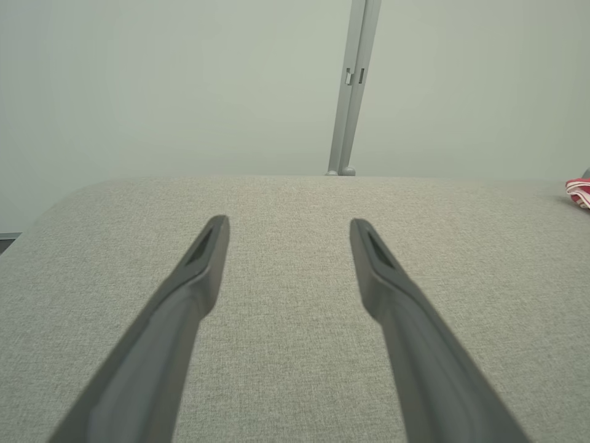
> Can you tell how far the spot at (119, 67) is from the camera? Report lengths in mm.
586
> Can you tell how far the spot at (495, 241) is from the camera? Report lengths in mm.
369
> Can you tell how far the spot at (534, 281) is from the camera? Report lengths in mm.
318
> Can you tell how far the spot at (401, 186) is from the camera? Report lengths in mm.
485
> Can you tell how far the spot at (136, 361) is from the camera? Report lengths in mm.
60
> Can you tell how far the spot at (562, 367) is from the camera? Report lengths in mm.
246
